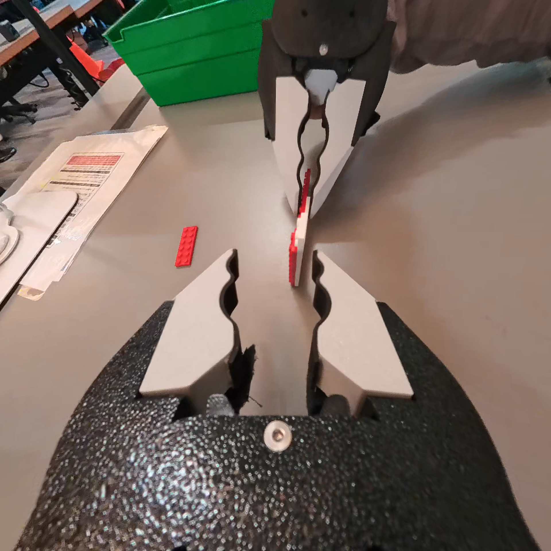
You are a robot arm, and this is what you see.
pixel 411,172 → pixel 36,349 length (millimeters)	402
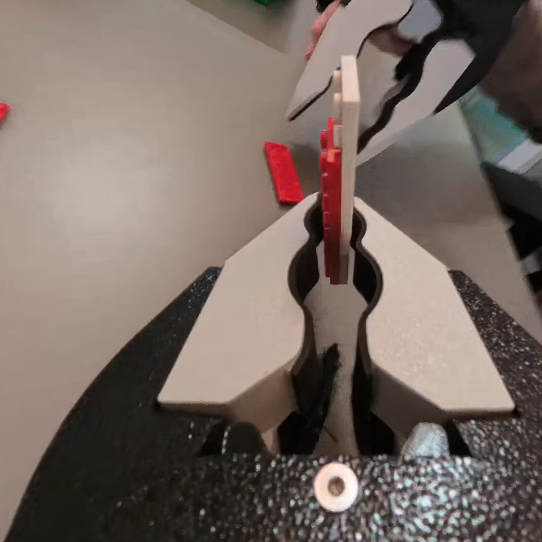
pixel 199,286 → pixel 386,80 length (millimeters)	391
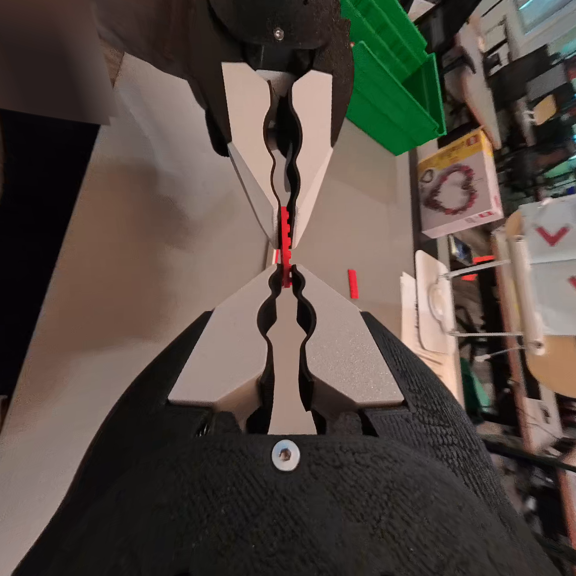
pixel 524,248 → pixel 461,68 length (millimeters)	2326
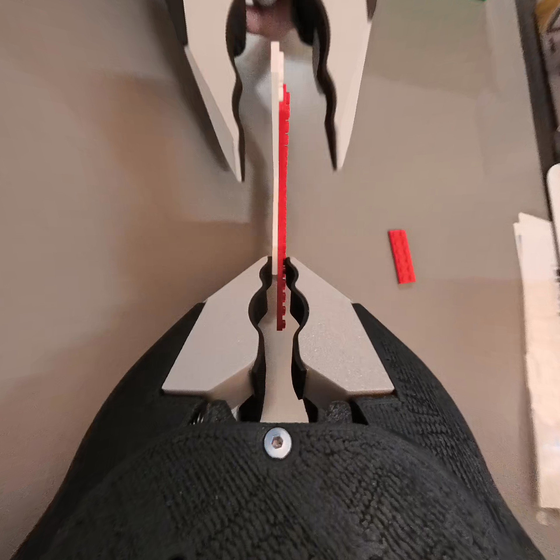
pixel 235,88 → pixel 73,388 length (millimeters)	191
